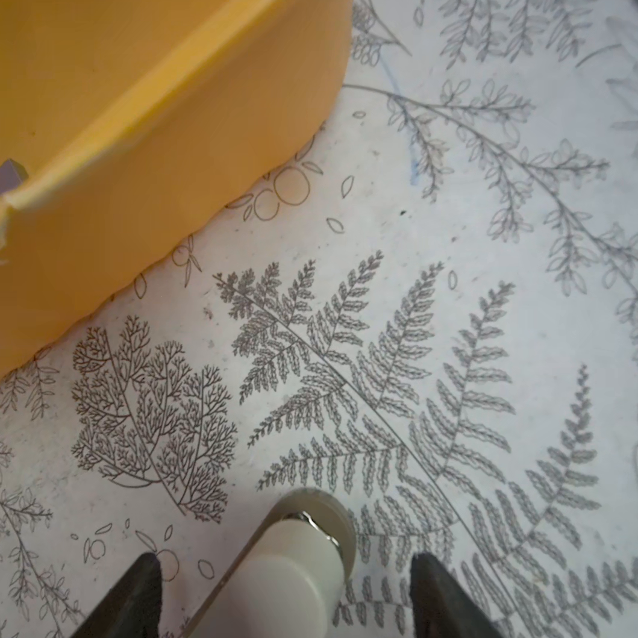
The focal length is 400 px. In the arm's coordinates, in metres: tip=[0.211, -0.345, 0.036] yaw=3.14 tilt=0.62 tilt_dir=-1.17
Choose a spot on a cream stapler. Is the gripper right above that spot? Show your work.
Cream stapler: pixel (291, 588)
Going straight down, the gripper lands at: (286, 576)
Offset right in the picture ~ 0.004 m
Offset up in the picture ~ 0.003 m
Picture right, in the arm's axes = (cos(yaw), sin(yaw)) = (cos(3.14), sin(3.14)) = (-1.000, 0.002)
Picture up, in the arm's axes = (-sin(yaw), cos(yaw)) = (-0.002, -1.000)
Move = offset right * picture right + offset up * picture up = 0.004 * (-1.000, 0.002) + 0.003 * (-0.002, -1.000) = (-0.004, -0.003) m
New position = tip + move = (0.211, -0.345) + (-0.004, -0.003) = (0.207, -0.348) m
Length of the move = sqrt((-0.004)**2 + (-0.003)**2) = 0.005 m
Lined up (within 0.02 m)? 0.005 < 0.02, so yes
